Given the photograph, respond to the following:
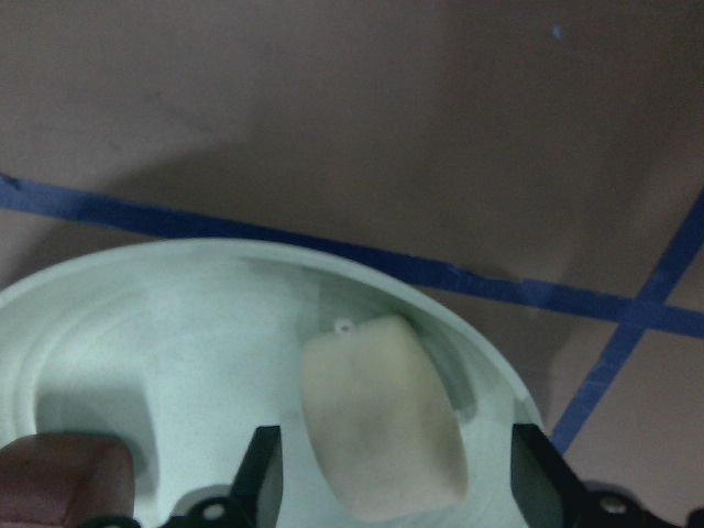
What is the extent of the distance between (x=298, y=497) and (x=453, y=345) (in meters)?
0.10

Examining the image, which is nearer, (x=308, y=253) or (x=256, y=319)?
(x=308, y=253)

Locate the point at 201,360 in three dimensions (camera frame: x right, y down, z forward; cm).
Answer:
(-5.0, 3.1, 16.6)

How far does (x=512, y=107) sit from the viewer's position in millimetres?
128

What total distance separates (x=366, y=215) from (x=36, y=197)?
0.09m

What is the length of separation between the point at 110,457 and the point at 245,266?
0.09m

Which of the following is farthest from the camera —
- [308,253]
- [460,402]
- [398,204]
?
[460,402]

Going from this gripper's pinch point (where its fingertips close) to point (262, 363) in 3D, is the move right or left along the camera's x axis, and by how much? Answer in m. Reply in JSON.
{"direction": "left", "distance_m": 0.043}

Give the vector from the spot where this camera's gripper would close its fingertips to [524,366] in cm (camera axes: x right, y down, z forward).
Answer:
(4.5, -2.3, 1.3)

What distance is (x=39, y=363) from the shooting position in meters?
0.16

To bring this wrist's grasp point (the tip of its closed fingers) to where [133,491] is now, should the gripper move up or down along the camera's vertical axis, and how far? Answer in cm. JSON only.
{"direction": "down", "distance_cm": 2.5}

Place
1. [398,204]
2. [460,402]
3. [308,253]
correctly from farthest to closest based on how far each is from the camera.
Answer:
1. [460,402]
2. [398,204]
3. [308,253]

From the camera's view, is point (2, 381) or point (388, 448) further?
point (2, 381)

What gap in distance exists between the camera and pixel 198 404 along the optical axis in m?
0.18

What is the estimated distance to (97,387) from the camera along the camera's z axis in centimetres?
17.1

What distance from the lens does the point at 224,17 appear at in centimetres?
11.7

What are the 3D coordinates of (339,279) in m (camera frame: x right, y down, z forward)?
(-0.004, 0.004, 0.141)

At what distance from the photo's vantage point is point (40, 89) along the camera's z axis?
0.12m

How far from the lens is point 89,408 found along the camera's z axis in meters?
0.18

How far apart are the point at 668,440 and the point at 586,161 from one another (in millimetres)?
125

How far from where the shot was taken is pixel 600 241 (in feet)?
0.49

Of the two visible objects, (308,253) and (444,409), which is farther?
(444,409)

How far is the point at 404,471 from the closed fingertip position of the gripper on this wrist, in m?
0.03

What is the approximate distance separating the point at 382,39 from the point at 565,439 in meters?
0.16

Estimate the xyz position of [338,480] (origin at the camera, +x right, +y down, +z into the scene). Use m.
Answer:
(-0.005, 0.058, 0.139)

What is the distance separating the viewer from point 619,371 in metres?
0.17

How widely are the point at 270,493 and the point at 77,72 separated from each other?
115 mm
